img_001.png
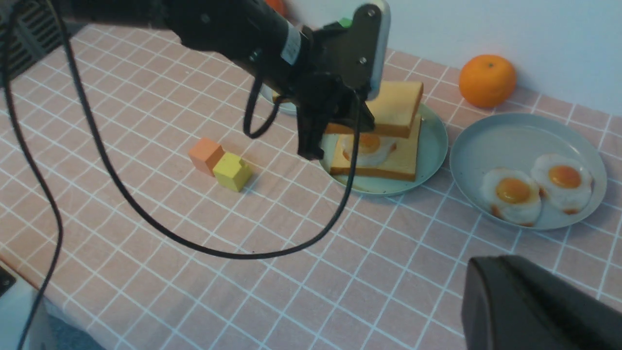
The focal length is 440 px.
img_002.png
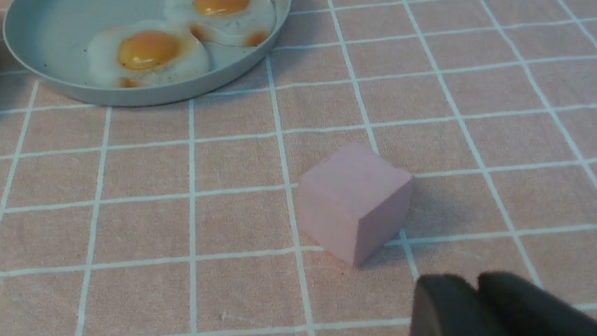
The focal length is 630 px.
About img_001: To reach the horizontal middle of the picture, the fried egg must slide left.
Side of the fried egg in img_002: left.
